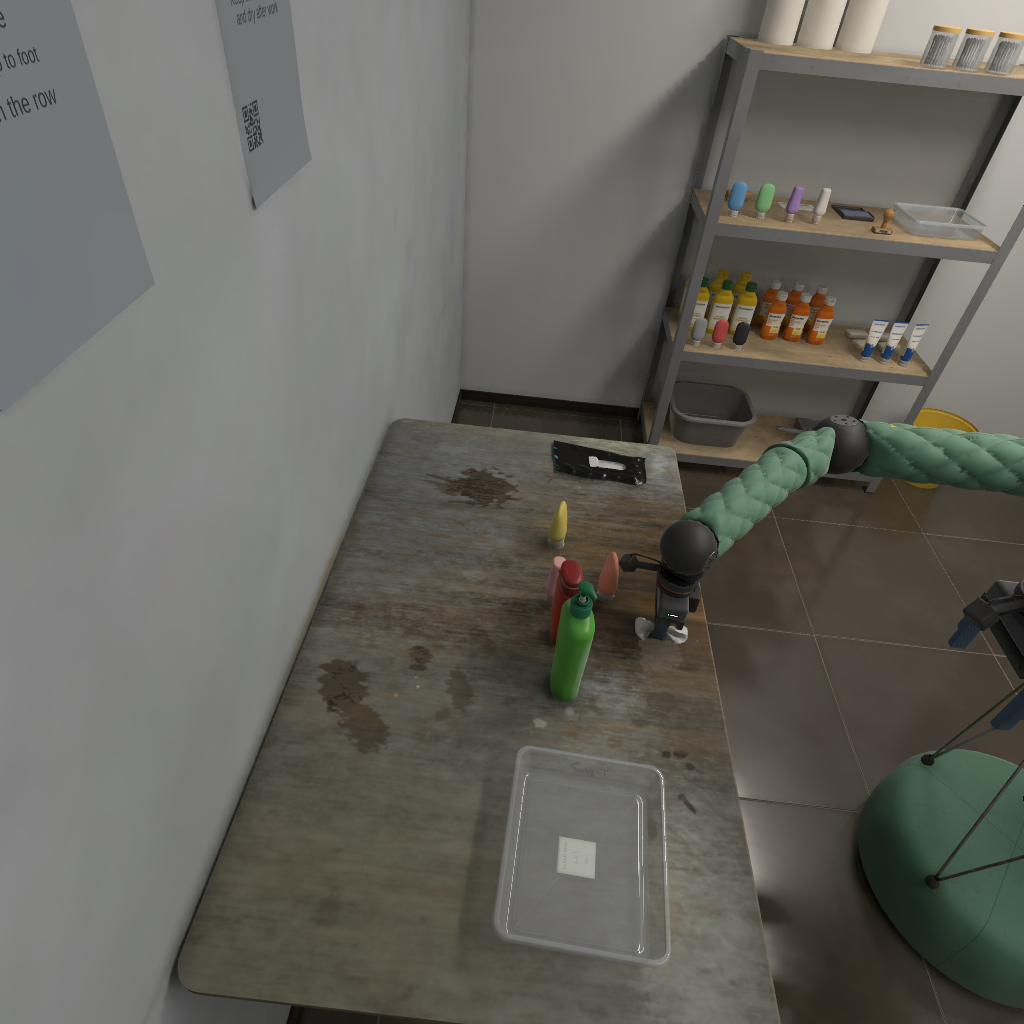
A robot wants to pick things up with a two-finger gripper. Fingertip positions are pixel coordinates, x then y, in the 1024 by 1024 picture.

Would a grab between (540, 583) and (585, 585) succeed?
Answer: No

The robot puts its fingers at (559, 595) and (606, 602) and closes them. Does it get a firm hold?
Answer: Yes

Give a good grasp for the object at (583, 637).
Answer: [[561, 599], [607, 606]]

